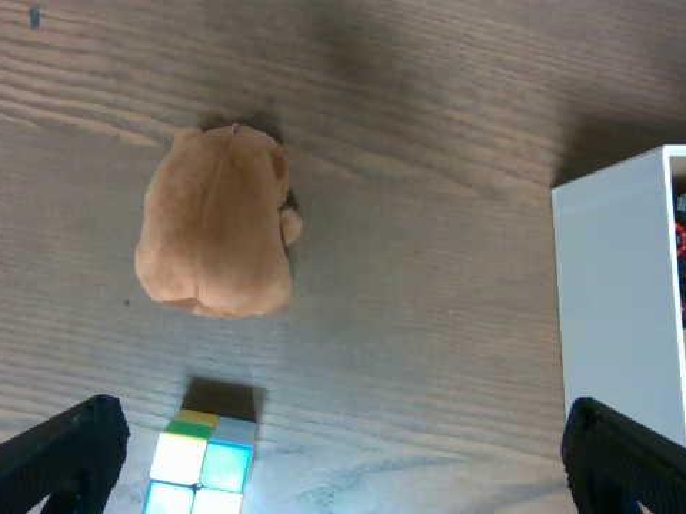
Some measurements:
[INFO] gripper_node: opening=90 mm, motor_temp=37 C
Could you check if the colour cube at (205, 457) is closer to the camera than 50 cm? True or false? true
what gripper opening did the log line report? 90 mm
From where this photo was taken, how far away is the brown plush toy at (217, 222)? about 22.6 cm
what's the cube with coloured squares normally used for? solving as a puzzle
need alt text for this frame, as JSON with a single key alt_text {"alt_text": "Wrist camera view of a wooden surface with a brown plush toy, a multicoloured cube and a white box, with black gripper fingers at the lower corners"}
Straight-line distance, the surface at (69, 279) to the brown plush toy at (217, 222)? about 13.5 cm
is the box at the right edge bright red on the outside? No, the outside of that box is white or pale grey.
